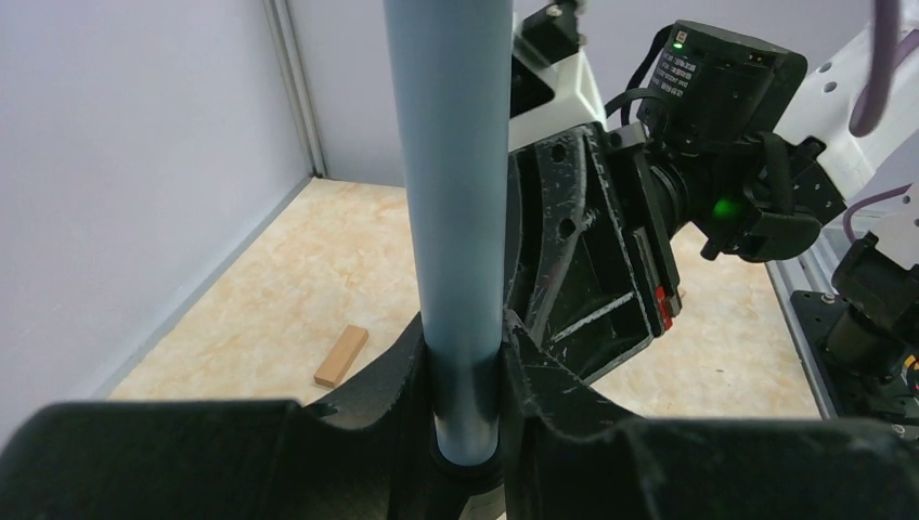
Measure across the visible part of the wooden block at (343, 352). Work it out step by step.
Physical size ≈ 7.5 cm
Edges: (322, 385), (360, 328)
Apparent size = √((360 − 322)² + (385 − 328)²) = 69 px
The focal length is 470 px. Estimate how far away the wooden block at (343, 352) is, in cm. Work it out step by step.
Depth = focal length × physical size ÷ apparent size = 470 × 7.5 ÷ 69 = 51.1 cm
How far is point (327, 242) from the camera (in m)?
0.676
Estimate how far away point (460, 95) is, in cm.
6.6
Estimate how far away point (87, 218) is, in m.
0.477
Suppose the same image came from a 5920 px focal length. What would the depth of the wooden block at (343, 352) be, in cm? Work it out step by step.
Depth = focal length × physical size ÷ apparent size = 5920 × 7.5 ÷ 69 = 643.5 cm
